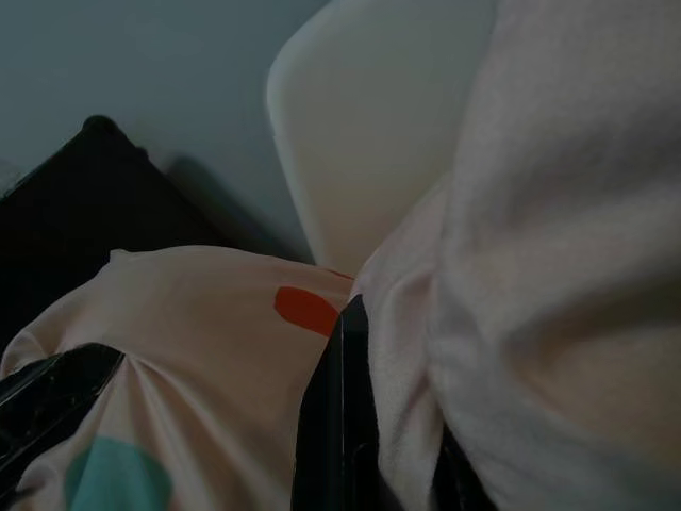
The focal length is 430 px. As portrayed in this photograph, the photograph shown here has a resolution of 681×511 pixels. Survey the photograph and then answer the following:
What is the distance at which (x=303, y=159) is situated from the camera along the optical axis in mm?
457

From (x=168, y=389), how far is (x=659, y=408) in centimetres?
12.0

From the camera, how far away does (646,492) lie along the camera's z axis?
0.207 feet

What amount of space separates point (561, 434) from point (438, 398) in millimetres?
19

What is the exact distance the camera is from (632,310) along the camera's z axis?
65 millimetres

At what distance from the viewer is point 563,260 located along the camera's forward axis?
0.221ft

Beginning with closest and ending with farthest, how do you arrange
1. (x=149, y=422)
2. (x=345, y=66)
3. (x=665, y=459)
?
1. (x=665, y=459)
2. (x=149, y=422)
3. (x=345, y=66)

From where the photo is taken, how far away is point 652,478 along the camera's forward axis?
0.062 m

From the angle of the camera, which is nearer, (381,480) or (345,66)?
(381,480)

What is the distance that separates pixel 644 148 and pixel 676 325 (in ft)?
0.087

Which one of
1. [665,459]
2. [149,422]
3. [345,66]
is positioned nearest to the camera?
[665,459]

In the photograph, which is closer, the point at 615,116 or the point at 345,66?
the point at 615,116

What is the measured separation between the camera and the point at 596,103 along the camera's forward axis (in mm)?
64

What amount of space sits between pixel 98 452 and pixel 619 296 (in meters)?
0.128

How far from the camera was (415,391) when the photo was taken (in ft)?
0.225

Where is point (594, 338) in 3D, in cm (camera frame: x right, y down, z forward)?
(4.0, 1.4, 6.8)

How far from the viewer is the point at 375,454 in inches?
2.76

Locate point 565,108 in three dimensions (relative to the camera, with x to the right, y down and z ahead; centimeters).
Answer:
(3.5, -2.2, 6.6)

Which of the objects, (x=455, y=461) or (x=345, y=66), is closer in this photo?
(x=455, y=461)

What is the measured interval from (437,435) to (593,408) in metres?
0.023

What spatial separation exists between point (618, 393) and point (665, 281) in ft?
0.060

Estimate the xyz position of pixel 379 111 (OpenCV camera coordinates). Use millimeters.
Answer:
(41, -146, 452)

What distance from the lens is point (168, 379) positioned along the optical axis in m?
0.134
